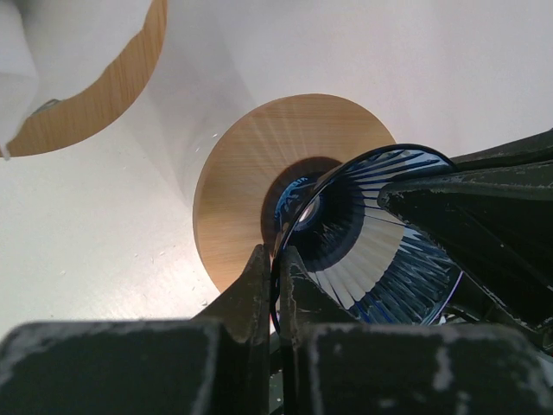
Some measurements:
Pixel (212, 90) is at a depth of 0.294m.
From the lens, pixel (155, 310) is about 0.316m away.
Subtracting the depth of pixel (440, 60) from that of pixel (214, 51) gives -0.088m.
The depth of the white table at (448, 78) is 0.384m.
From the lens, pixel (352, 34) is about 0.330m away.
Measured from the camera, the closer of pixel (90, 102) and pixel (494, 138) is pixel (90, 102).
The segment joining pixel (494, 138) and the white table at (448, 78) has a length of 0.105m.
